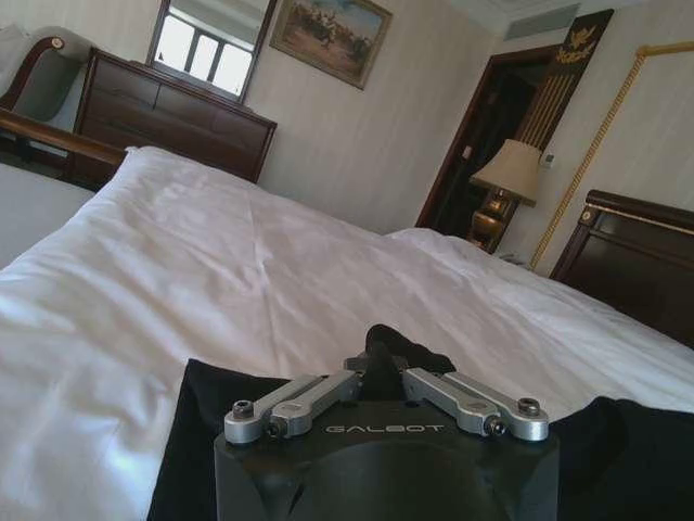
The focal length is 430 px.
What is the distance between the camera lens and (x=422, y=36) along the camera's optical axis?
11.318 feet

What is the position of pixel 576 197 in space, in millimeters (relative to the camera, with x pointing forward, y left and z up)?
(2434, -1296, 399)

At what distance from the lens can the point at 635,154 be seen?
2171 millimetres

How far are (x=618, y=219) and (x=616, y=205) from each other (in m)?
0.07

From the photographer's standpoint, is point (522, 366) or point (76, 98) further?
point (76, 98)

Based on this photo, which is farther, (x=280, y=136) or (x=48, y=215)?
(x=280, y=136)

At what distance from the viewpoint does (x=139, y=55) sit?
9.647 feet

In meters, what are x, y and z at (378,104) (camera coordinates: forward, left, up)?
(3.536, -0.244, 1.341)

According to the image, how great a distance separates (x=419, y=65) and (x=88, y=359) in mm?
3709

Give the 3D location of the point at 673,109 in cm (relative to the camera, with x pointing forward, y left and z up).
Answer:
(206.3, -157.4, 76.6)

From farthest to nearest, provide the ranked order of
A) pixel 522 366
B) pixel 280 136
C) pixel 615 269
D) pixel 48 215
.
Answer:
pixel 280 136
pixel 615 269
pixel 48 215
pixel 522 366

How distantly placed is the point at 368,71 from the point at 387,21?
0.39 meters

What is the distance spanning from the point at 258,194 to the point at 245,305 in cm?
88.5

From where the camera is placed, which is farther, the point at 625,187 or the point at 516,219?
the point at 516,219

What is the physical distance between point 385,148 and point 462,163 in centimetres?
71.1

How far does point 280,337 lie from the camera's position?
51.5 centimetres

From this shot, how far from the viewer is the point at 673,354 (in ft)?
3.48

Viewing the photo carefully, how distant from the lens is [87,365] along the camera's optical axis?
33.8cm

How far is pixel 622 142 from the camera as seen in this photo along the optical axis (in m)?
2.26

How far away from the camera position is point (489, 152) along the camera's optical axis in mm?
3765

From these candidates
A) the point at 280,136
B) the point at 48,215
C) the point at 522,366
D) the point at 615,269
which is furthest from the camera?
the point at 280,136

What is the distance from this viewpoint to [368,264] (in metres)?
1.08

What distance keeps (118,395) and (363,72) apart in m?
3.50
